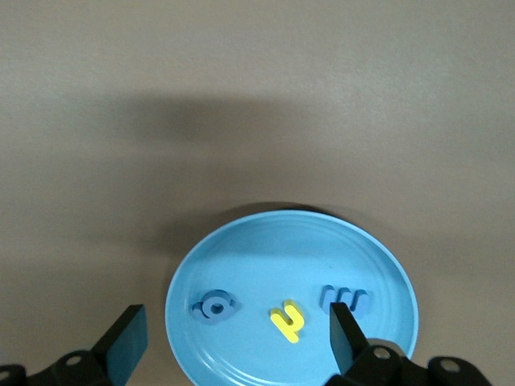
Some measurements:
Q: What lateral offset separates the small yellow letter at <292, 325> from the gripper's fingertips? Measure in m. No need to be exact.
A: For the small yellow letter at <292, 325>: 0.04 m right.
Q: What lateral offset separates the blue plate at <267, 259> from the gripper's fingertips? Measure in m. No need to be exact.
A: For the blue plate at <267, 259>: 0.02 m right.
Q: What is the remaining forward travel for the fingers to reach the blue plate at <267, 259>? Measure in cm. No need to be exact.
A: 9 cm or so.
